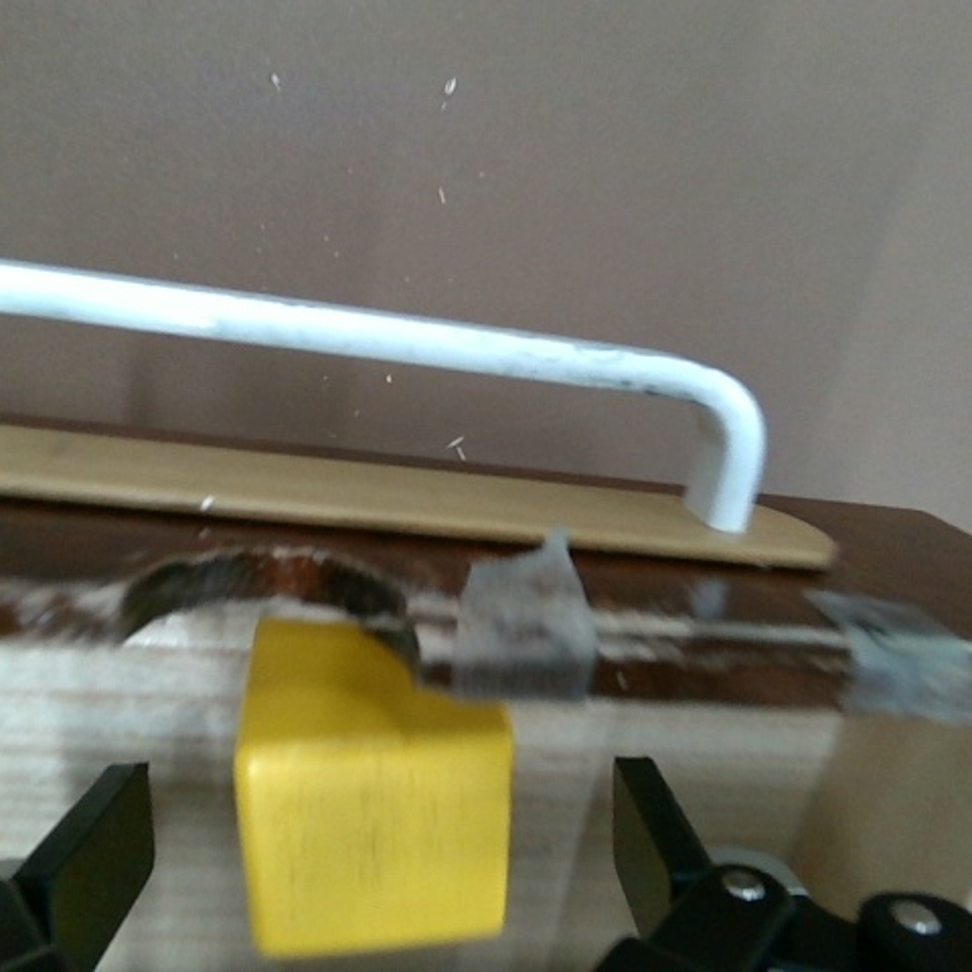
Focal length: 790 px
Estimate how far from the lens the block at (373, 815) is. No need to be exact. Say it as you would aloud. thirteen centimetres
